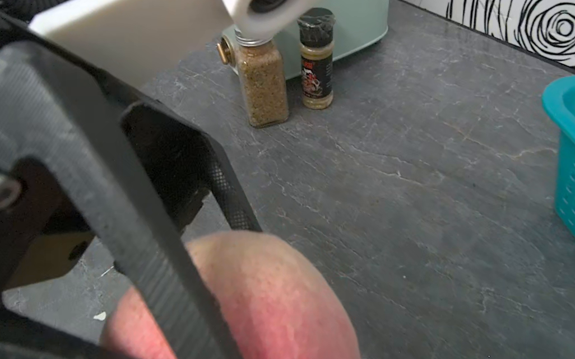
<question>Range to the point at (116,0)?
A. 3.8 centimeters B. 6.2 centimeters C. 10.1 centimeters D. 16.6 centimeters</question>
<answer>C.</answer>
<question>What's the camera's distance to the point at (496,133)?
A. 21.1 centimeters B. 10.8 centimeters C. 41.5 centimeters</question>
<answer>C.</answer>
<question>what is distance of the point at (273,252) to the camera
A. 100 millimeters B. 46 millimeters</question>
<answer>A.</answer>
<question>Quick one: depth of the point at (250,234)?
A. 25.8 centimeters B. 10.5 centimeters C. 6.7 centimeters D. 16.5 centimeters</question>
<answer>B.</answer>
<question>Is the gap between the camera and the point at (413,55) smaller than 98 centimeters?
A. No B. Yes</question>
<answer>B.</answer>
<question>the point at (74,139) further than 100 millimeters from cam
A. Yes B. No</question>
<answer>B.</answer>
